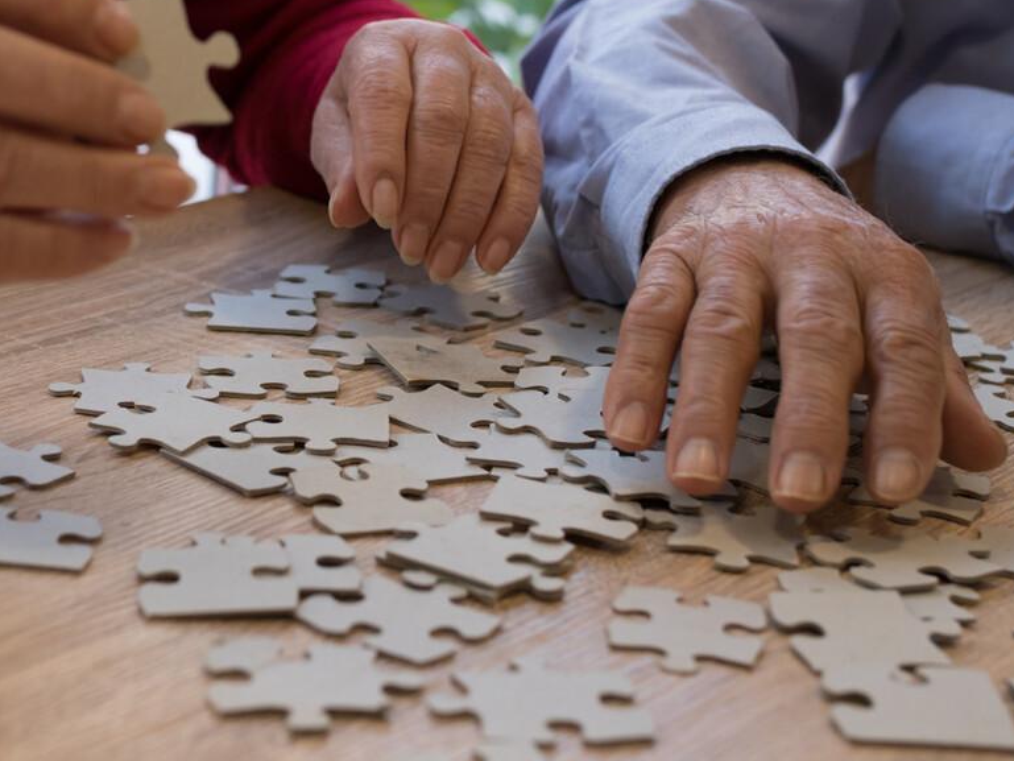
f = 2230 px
please estimate depth for the cardboard puzzle piece @ column 302, row 682
Measure in mm. Roughly is fine. 513 mm
How far is the cardboard puzzle piece @ column 302, row 682 to the tan puzzle piece @ column 686, row 628? Measure in mm. Roughly is fine. 100 mm
From where this photo was taken, how far away is the tan puzzle piece @ column 686, row 628? Measure in mm. Roughly is fine. 546 mm
Would the spot at pixel column 12, row 562 be farther from the viewpoint than the spot at pixel column 49, row 391? nope
Which is nearer to the camera, would you say: the spot at pixel column 521, row 439 or the spot at pixel column 959, row 65? the spot at pixel column 521, row 439
